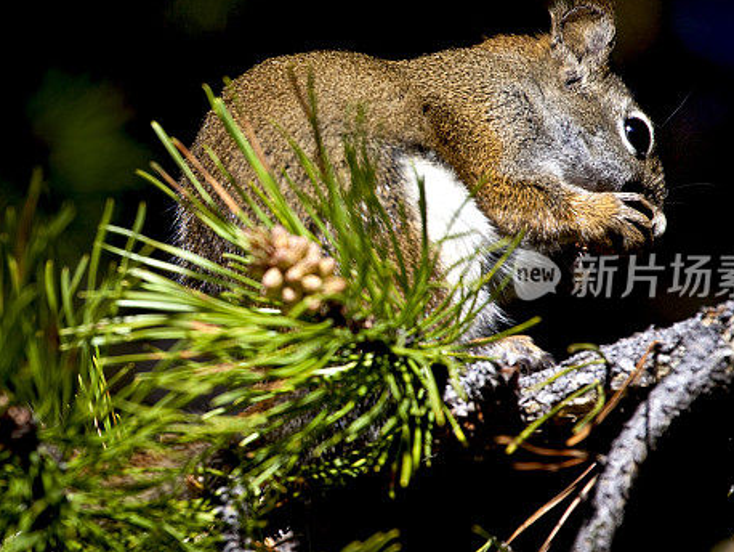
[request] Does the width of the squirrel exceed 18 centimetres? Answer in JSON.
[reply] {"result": false}
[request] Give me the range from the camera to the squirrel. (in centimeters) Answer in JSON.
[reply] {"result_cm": 30.9}
